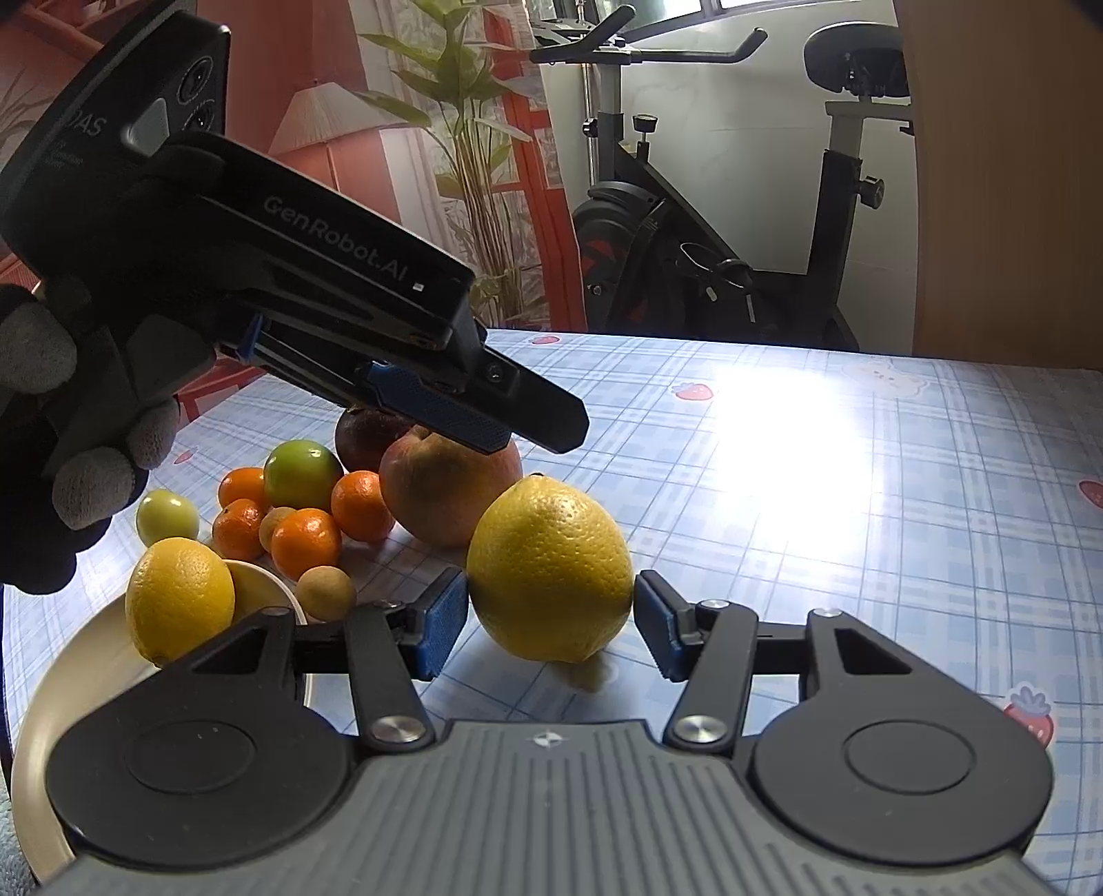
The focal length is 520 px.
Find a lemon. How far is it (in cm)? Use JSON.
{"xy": [549, 564], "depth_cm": 13.2}
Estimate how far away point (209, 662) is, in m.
0.067
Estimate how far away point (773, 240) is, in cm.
112.5
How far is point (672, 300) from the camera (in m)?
1.119
